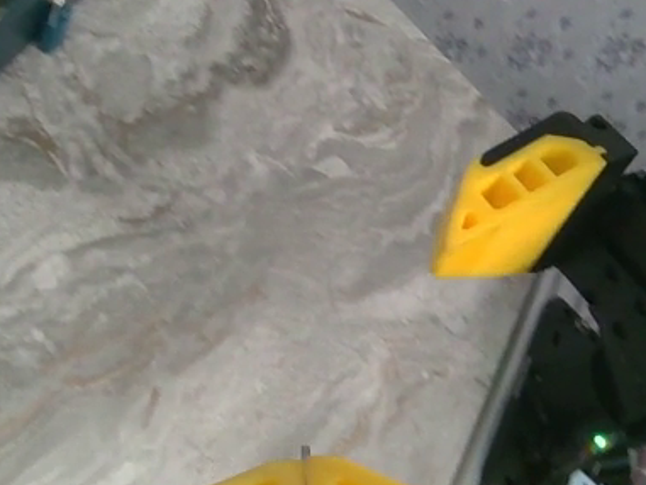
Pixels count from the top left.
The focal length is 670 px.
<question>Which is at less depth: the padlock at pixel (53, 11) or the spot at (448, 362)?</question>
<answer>padlock at pixel (53, 11)</answer>
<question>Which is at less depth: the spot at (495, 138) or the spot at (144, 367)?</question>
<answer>spot at (144, 367)</answer>
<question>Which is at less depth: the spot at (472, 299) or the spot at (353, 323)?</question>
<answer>spot at (353, 323)</answer>
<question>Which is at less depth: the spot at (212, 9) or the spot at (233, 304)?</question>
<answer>spot at (233, 304)</answer>
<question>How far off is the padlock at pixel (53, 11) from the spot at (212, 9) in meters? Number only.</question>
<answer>0.154</answer>
